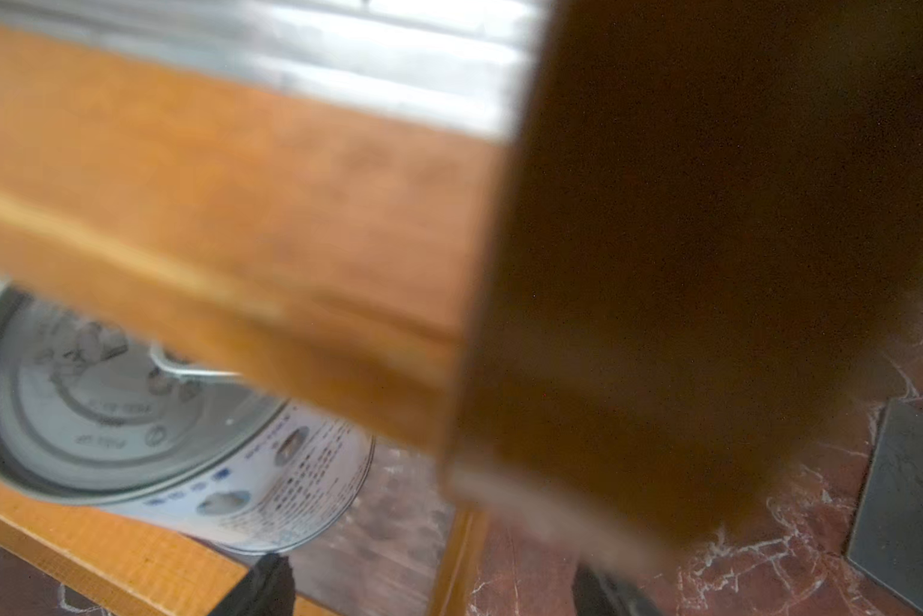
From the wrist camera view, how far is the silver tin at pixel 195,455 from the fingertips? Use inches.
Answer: 2.3in
